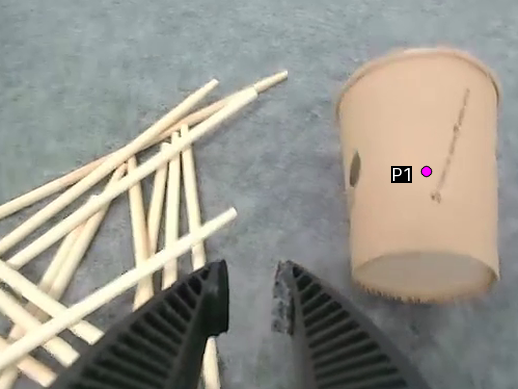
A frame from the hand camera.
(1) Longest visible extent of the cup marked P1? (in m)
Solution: Roughly 0.098 m.
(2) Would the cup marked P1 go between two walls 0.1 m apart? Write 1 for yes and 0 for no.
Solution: 1
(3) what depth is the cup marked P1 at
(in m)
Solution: Roughly 0.167 m.
